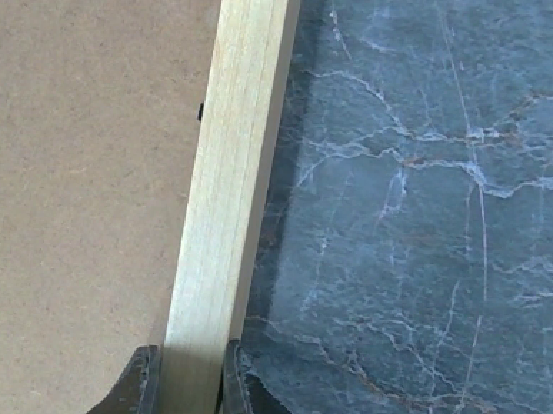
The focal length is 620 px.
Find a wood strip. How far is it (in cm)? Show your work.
Pixel: (252, 89)
Edges: (176, 279), (248, 291)
Size in the image = sqrt((248 - 176)^2 + (291 - 279)^2) = 73 px
Physical size: about 1.7 cm
Depth = focal length * physical size / size in the image = 620 * 1.7 / 73 = 14.4 cm
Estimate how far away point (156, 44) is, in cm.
15.4
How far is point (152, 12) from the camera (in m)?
0.154
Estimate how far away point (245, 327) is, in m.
0.156
